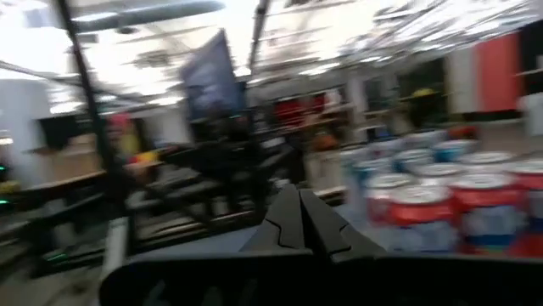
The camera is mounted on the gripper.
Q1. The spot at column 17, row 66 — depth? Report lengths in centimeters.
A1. 271.8 cm

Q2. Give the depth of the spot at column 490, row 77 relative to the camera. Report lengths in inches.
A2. 156.2 in

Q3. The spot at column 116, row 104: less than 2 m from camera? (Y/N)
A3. N

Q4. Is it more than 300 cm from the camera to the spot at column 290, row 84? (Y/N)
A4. Y

